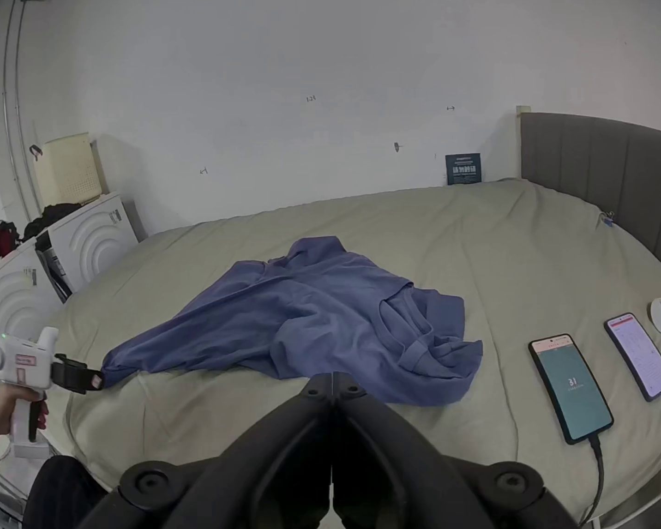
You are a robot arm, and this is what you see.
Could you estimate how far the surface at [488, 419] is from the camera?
Maybe 22.9 cm.
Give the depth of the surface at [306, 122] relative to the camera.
Somewhere near 105.8 cm.
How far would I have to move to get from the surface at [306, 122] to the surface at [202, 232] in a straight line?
They're about 68.7 cm apart.
